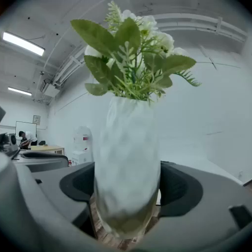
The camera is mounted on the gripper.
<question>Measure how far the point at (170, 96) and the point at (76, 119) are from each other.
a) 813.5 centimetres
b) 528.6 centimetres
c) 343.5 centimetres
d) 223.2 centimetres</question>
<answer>d</answer>
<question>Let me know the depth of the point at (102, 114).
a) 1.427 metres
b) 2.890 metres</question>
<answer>a</answer>
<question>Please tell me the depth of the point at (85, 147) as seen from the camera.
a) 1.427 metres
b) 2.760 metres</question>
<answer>a</answer>
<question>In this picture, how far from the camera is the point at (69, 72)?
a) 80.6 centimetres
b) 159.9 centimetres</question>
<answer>b</answer>
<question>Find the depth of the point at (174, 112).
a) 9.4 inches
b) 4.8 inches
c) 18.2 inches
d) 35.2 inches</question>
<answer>d</answer>
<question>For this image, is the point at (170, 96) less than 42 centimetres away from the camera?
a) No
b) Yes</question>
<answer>a</answer>
